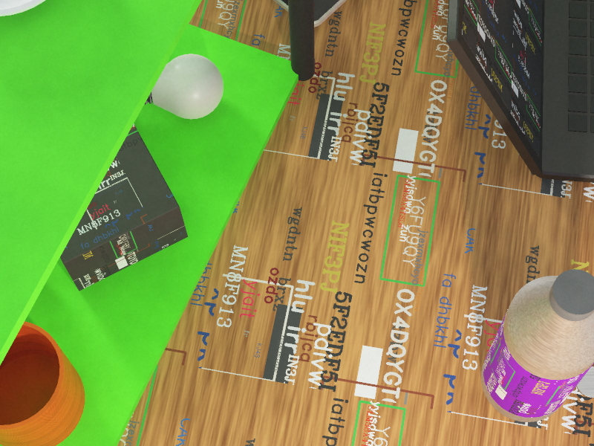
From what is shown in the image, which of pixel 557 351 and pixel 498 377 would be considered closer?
pixel 557 351

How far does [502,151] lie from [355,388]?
0.244 meters

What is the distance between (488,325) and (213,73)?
0.306 m

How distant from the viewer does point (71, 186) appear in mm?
622

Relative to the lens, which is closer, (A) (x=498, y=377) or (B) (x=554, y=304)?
(B) (x=554, y=304)

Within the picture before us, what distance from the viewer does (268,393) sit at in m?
0.888

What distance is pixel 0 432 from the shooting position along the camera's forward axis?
80.1 cm

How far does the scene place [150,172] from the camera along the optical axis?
88.8 cm

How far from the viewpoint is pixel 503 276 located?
923mm

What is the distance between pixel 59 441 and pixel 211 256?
7.53 inches

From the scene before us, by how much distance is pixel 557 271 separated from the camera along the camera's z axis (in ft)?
3.030

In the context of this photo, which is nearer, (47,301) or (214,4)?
(47,301)

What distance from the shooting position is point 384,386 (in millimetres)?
888

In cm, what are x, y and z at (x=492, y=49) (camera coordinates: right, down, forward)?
(14.7, -13.0, 84.9)

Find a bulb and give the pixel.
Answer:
(188, 87)

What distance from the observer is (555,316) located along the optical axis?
72.1 cm

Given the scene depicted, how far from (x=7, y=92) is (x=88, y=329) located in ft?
0.988

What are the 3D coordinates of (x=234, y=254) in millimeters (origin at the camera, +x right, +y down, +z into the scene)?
(-52, 26, 936)
